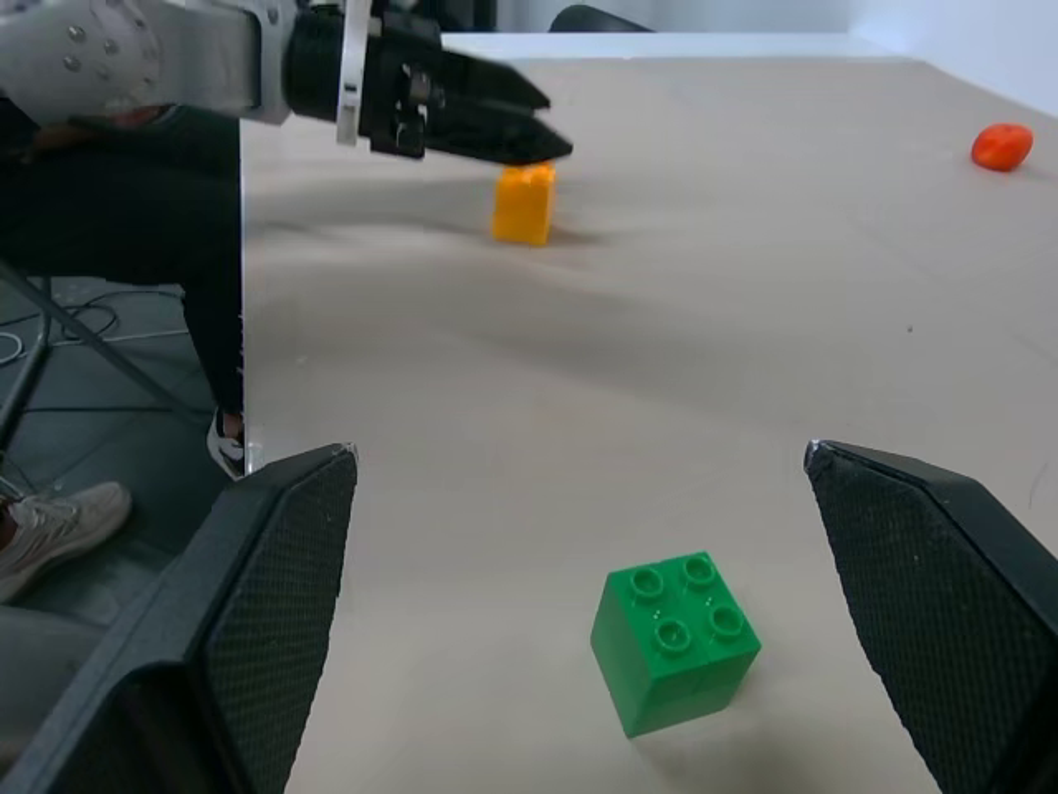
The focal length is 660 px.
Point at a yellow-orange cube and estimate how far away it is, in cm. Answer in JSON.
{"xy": [521, 200], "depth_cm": 36.0}
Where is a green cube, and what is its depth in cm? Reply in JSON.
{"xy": [676, 640], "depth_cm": 16.4}
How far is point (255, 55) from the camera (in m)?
0.297
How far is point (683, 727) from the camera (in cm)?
17.8
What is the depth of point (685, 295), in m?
0.345
